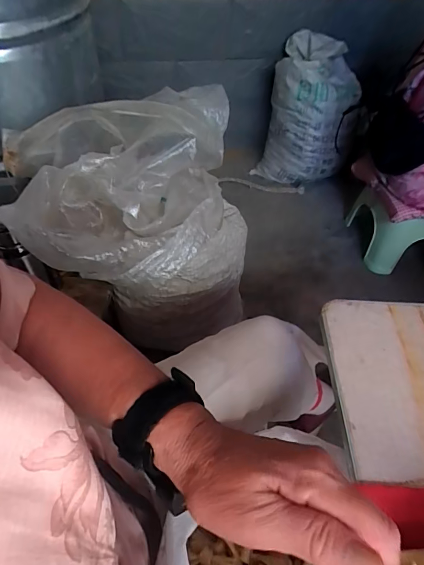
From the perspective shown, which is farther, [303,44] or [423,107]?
[303,44]

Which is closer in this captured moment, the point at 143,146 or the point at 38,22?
the point at 143,146

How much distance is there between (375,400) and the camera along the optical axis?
0.356 m

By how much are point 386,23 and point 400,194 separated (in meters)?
0.738

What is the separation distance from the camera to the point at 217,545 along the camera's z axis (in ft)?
1.526

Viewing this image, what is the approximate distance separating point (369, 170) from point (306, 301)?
0.451 m

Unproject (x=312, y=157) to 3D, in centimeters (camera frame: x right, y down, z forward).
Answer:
(36.8, -45.5, 133.6)

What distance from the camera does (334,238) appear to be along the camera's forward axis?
1.222 metres

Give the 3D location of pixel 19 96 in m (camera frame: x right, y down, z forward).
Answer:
(-0.408, -0.395, 0.776)

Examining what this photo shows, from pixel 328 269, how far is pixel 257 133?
782 mm

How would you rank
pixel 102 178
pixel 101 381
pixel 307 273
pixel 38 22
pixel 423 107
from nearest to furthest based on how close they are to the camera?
pixel 101 381, pixel 102 178, pixel 38 22, pixel 423 107, pixel 307 273

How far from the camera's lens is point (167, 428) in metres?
0.227

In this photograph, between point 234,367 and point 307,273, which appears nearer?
point 234,367

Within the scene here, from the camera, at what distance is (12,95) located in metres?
0.769

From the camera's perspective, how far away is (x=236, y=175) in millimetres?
1501

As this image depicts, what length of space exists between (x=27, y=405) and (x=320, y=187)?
56.50 inches

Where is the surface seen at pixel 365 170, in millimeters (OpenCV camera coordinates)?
(477, -348, 1135)

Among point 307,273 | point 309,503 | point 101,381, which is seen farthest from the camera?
point 307,273

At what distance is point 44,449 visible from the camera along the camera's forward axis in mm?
151

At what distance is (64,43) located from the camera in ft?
2.605

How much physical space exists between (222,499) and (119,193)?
511 mm

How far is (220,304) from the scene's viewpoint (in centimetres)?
80.8

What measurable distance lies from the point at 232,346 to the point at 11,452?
33.3 centimetres
